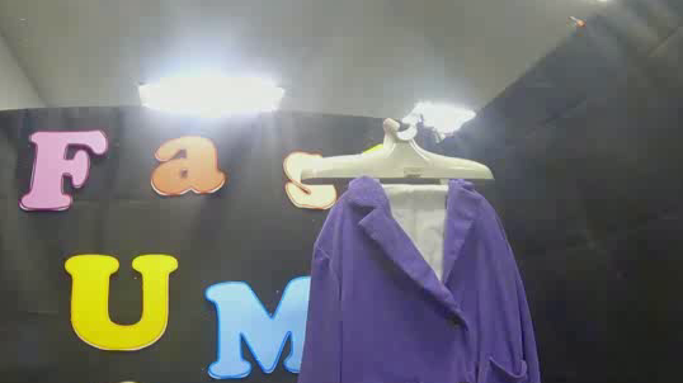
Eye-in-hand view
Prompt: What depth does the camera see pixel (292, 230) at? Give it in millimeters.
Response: About 1232 millimeters.

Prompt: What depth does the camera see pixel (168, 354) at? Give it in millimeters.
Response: About 904 millimeters.

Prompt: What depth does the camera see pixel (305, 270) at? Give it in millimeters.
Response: About 1178 millimeters.

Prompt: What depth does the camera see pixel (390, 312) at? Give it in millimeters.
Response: About 588 millimeters.

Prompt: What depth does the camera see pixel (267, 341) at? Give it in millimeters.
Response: About 1027 millimeters.

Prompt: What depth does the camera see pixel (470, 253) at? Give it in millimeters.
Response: About 677 millimeters.

